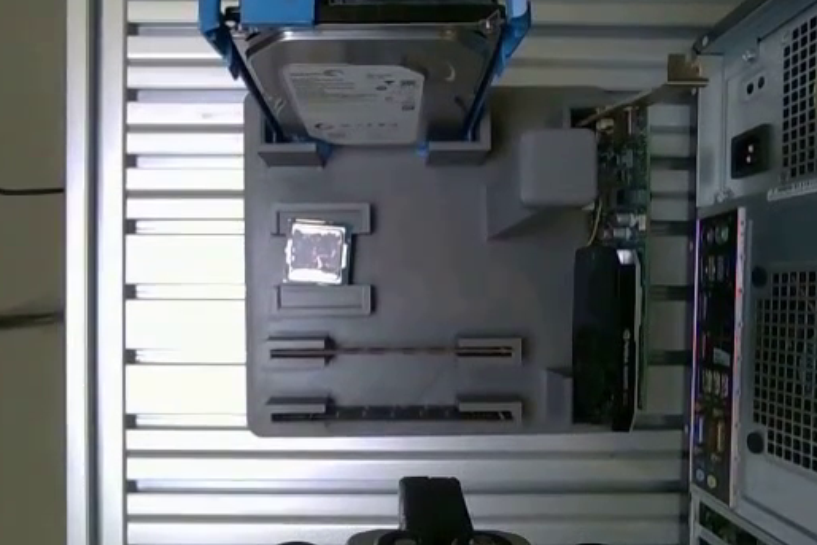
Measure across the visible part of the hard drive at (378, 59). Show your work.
Actual span ≈ 11.0 cm
Edges: (224, 58), (505, 60)
Span in the image = √((505 − 224)² + (60 − 58)²) = 281 px
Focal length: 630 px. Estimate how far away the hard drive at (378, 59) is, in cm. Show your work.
Distance = focal length × actual span ÷ span in the image = 630 × 11.0 ÷ 281 = 24.7 cm
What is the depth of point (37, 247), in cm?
117.8
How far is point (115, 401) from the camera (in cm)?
38.0
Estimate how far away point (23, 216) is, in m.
1.18
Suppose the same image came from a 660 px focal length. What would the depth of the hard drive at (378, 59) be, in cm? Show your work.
Distance = focal length × actual span ÷ span in the image = 660 × 11.0 ÷ 281 = 25.8 cm
